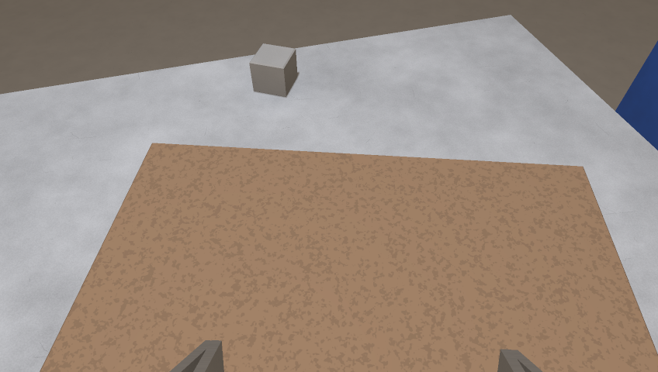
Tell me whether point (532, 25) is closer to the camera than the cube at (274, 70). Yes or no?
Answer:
No.
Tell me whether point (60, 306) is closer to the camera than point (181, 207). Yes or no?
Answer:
No.
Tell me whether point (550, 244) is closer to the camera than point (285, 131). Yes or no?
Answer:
Yes.
